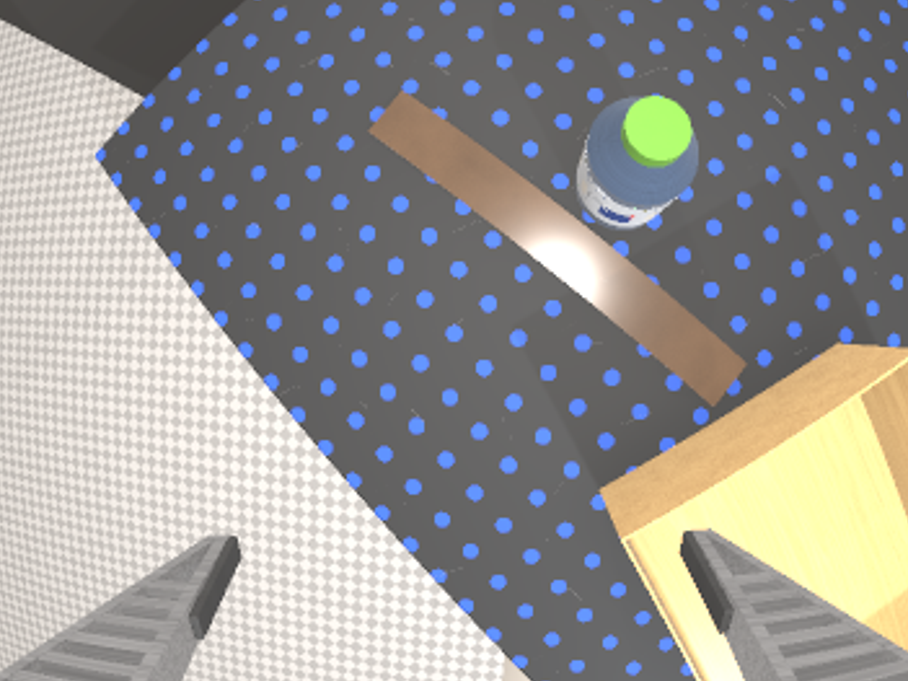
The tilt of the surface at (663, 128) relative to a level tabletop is 0 degrees.
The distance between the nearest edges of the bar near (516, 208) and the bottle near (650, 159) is 6 millimeters.
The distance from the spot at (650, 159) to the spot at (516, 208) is 131 millimeters.
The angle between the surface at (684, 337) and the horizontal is 0 degrees.
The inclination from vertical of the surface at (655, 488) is 0 degrees.
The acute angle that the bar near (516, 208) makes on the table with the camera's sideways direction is 39 degrees.
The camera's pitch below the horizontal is 84 degrees.
